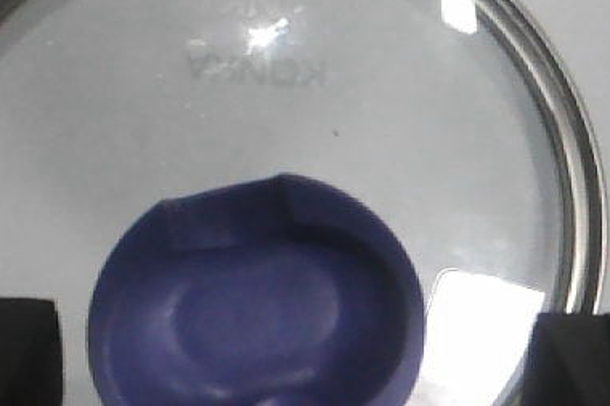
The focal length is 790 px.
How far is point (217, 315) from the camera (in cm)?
15.0
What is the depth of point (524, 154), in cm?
20.2
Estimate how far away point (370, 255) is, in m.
0.144
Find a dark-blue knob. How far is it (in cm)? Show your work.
Pixel: (254, 328)
Edge pixels: (90, 371), (423, 298)
Span in pixels = sqrt((423 - 90)^2 + (371 - 298)^2) = 341 px
True span ≈ 6.2 cm
Depth = focal length * true span / span in pixels = 790 * 6.2 / 341 = 14.4 cm
